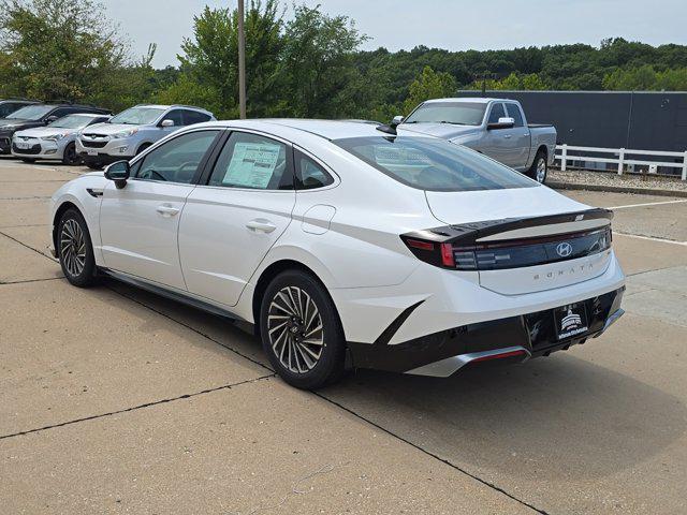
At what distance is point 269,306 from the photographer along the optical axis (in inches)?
174

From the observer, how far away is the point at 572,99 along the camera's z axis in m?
31.7

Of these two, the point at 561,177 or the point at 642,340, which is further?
the point at 561,177

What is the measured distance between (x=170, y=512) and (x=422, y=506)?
1068 mm

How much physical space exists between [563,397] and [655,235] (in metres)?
7.33

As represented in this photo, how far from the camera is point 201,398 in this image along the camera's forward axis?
4.15m

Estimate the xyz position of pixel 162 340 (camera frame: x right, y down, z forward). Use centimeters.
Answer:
(-129, 59, 511)

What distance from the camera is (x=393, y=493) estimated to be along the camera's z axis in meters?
3.20

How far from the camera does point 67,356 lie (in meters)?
4.70

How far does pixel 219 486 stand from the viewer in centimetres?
320

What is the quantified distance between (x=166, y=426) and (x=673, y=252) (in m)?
7.80

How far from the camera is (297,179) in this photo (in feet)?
14.8

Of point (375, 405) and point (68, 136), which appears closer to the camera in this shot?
point (375, 405)

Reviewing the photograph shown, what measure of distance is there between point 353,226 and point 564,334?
4.30ft

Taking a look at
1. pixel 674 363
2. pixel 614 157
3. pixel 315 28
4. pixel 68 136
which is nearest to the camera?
pixel 674 363

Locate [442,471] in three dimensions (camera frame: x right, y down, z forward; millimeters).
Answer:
(473, 1020, 3412)

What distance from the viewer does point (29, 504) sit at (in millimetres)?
3004

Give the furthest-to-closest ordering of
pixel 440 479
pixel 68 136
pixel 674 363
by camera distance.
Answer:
pixel 68 136, pixel 674 363, pixel 440 479

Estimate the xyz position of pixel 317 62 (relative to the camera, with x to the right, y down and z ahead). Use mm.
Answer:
(-1574, -11659, 42875)

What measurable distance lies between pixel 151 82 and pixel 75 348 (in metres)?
43.1

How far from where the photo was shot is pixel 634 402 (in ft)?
14.5

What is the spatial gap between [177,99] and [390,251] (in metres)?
32.9

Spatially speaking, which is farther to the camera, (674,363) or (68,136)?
(68,136)
